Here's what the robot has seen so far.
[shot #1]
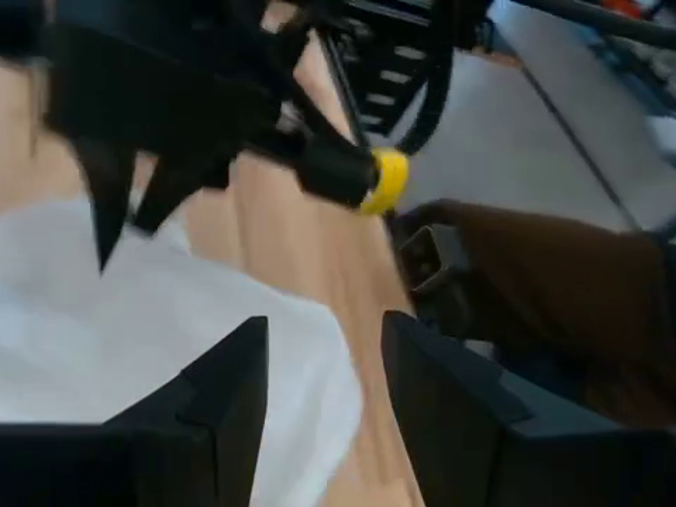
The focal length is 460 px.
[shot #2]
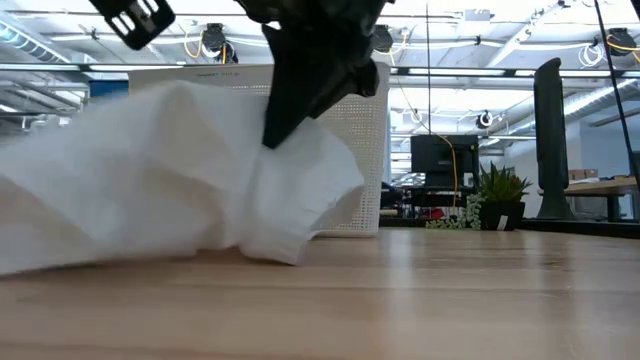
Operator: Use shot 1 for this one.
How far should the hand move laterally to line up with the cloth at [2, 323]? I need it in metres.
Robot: Left by 0.176 meters.
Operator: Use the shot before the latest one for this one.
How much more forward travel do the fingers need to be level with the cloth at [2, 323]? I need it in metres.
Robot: About 0.138 meters.
